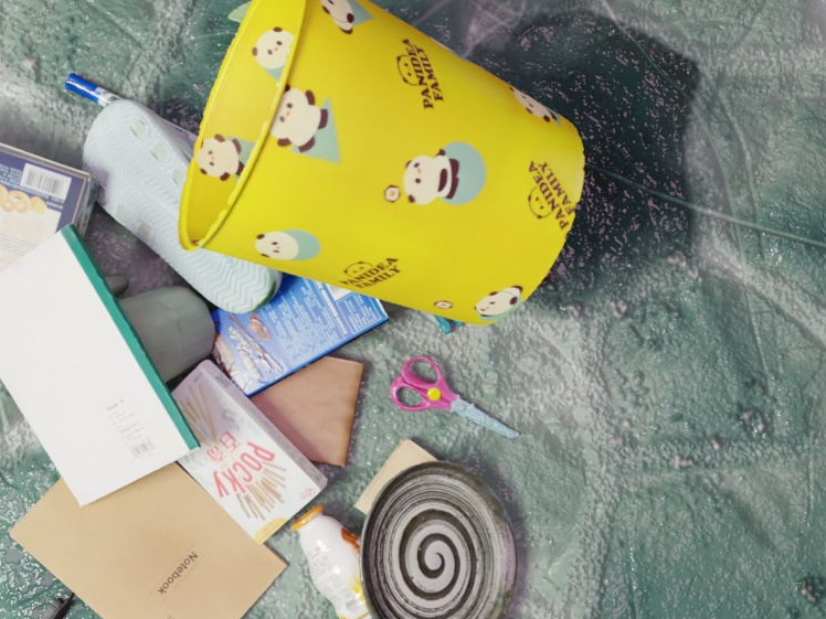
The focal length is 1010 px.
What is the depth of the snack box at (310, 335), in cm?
92.0
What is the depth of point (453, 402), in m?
0.958
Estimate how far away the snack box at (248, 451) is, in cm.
91.6
